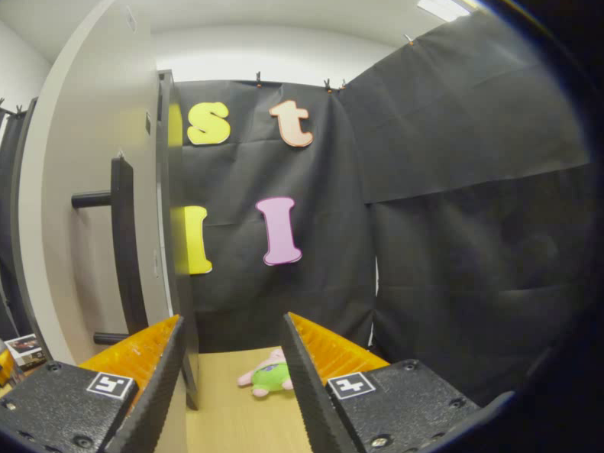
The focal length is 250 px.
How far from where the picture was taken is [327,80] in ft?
3.760

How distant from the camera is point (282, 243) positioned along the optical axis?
1.019 m

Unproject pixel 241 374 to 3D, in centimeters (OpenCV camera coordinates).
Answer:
(-17.4, 61.5, 72.4)

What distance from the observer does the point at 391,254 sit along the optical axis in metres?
1.031

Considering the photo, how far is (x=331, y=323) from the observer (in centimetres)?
108.9

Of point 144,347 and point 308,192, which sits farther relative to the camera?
point 308,192

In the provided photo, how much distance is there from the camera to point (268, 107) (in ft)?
3.470

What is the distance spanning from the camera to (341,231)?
1091 millimetres

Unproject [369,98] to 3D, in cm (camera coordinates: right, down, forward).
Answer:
(36.0, -64.9, 96.7)

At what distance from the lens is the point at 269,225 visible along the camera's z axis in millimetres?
1010

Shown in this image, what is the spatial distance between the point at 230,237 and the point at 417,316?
890 millimetres

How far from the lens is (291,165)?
1060mm

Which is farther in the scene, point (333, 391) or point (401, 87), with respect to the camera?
point (401, 87)

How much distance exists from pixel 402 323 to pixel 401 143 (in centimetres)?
85.1

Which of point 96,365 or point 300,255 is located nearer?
point 96,365

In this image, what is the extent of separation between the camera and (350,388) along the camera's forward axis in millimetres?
71

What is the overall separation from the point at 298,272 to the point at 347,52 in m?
1.558

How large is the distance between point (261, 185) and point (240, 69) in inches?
30.43

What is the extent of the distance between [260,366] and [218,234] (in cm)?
60.9

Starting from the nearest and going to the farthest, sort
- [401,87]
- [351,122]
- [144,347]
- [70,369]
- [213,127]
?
1. [70,369]
2. [144,347]
3. [401,87]
4. [213,127]
5. [351,122]

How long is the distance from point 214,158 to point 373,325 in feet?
3.895

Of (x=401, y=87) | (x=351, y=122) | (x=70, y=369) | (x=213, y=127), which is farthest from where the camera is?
(x=351, y=122)

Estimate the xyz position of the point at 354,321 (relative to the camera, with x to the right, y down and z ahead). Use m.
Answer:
(0.288, 0.522, 1.118)
